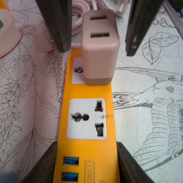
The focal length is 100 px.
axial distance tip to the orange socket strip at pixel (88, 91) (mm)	27
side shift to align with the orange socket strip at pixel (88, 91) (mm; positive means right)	+1
